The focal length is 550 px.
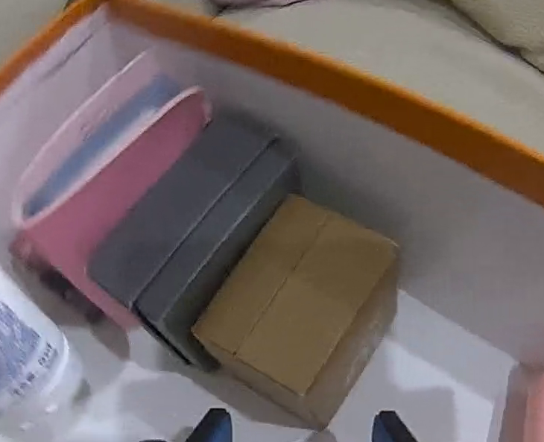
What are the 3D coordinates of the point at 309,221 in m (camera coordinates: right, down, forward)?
(0.013, 0.000, 0.196)

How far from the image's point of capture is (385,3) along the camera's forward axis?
0.339 metres

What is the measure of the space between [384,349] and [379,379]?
0.044ft

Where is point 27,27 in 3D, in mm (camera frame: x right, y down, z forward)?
(-155, -126, 315)

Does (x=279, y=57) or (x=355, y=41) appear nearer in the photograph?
(x=279, y=57)

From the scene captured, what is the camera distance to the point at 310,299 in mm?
181

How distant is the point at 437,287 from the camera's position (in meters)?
0.214

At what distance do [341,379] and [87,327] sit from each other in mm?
129

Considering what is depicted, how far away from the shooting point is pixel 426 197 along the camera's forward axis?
0.177 m

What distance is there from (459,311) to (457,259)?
0.036m

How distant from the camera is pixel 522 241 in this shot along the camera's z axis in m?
0.160

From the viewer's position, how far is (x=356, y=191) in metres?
0.196

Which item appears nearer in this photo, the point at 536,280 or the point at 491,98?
the point at 536,280

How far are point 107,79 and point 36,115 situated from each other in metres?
0.036

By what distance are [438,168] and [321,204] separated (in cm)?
5.9

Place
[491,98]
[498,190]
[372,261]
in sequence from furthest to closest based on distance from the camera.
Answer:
[491,98], [372,261], [498,190]

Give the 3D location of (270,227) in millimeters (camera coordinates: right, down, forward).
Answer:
(-1, 2, 197)

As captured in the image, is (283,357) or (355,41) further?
(355,41)

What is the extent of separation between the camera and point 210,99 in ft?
0.661

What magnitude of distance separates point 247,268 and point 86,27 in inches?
4.33

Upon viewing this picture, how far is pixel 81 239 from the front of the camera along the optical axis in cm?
18.2

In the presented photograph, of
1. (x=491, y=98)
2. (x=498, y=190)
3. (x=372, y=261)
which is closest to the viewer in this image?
(x=498, y=190)

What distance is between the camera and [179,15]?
18.5cm
